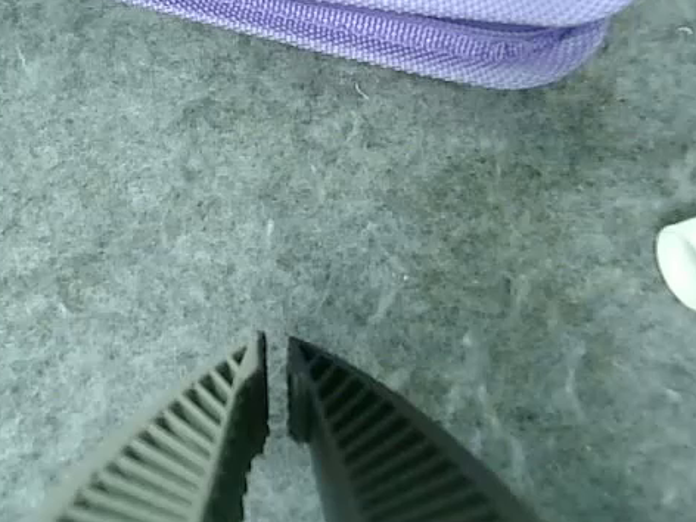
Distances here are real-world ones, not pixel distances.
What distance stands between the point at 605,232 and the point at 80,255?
12.9cm

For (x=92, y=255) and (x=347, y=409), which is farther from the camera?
(x=92, y=255)

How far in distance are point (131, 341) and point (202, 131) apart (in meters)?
0.057

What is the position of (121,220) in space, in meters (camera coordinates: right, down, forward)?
(-0.058, -0.010, 0.169)

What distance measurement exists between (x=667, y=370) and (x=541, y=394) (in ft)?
0.093

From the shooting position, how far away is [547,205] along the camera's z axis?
0.165 meters

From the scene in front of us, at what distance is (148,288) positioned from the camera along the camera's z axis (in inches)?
6.45

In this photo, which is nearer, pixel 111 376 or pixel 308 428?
pixel 308 428

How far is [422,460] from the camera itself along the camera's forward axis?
97mm

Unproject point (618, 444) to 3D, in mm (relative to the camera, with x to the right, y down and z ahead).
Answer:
(59, 40, 150)

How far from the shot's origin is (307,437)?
0.122 meters

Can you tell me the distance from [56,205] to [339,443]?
0.357 feet

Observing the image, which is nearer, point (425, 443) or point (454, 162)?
point (425, 443)

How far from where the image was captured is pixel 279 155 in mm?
171

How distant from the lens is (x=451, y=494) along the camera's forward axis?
90 mm

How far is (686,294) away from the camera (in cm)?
15.2

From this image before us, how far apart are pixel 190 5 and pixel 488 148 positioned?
8.3 centimetres

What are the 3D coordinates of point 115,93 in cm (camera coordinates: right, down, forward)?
(-6.3, -4.5, 17.7)

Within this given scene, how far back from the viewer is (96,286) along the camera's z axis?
0.164 m

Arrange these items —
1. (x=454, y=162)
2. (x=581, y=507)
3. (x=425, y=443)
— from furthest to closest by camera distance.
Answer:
(x=454, y=162) > (x=581, y=507) > (x=425, y=443)

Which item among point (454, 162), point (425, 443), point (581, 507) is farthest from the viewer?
point (454, 162)

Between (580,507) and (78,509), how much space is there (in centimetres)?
10.7

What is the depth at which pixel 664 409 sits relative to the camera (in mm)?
152
